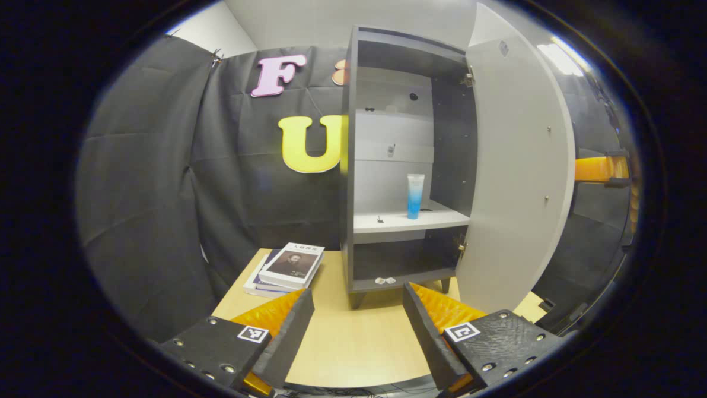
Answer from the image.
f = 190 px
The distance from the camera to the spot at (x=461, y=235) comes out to 52.5 centimetres.
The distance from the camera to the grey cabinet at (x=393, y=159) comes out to 72.3 centimetres.
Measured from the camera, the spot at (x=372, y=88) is 65.2 centimetres away.
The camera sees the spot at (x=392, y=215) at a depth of 56.1 centimetres.
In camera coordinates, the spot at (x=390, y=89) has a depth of 65.9 centimetres.
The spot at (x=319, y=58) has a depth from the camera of 81.4 centimetres.
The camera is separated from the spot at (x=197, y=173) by 73.2 centimetres.
